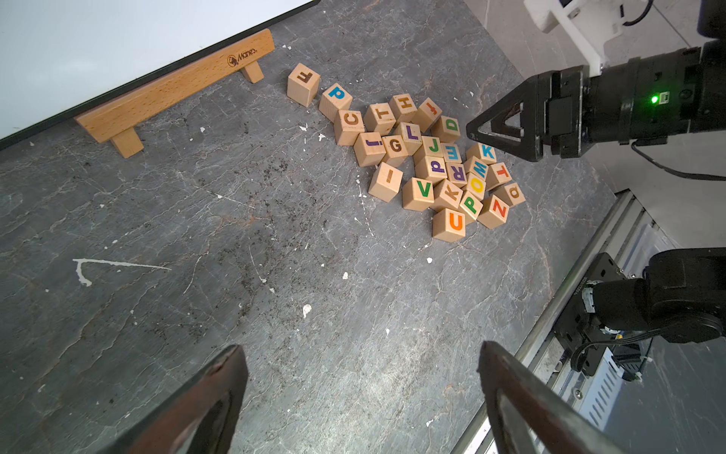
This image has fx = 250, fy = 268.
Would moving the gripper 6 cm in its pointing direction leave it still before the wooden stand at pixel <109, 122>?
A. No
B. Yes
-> B
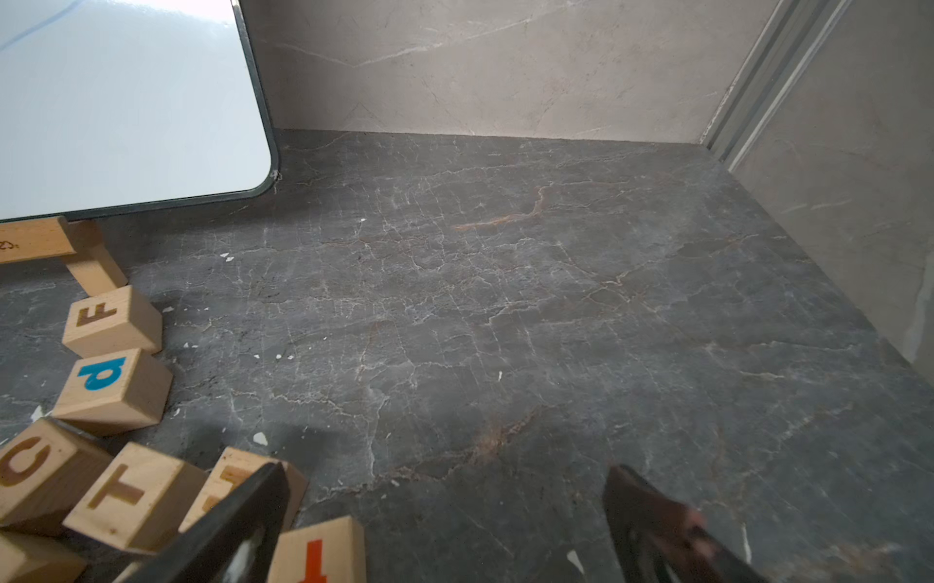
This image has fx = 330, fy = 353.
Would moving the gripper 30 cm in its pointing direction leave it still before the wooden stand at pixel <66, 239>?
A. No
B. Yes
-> A
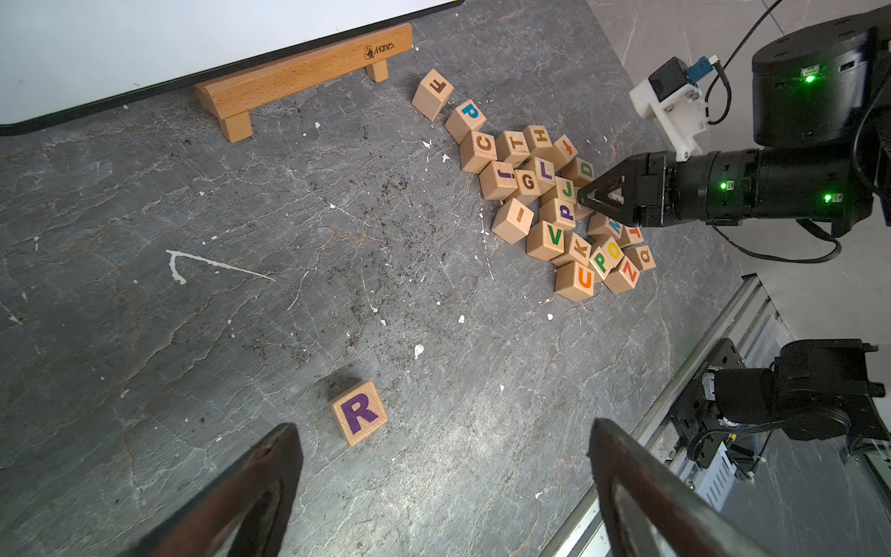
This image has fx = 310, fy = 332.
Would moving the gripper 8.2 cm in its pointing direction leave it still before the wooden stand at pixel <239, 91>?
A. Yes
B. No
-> A
